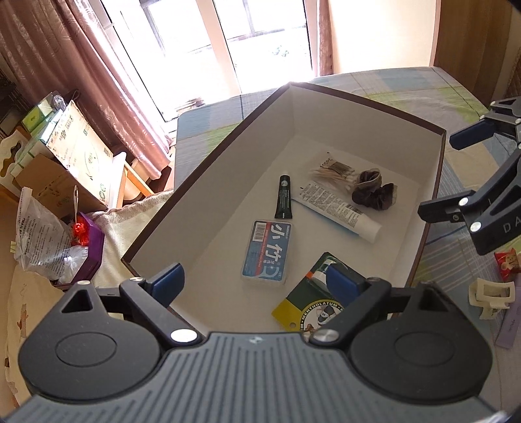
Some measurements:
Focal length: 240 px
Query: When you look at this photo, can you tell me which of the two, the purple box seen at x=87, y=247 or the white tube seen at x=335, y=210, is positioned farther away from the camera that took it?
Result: the purple box
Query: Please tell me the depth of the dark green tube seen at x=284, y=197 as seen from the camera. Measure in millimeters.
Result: about 353 mm
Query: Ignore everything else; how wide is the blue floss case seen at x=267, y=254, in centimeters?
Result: about 4.9 cm
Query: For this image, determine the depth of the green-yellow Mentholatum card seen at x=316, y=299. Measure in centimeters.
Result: about 27.6 cm
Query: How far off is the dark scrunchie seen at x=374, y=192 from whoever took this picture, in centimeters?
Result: about 30.1 cm
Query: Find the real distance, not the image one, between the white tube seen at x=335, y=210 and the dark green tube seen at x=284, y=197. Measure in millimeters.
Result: about 78 mm
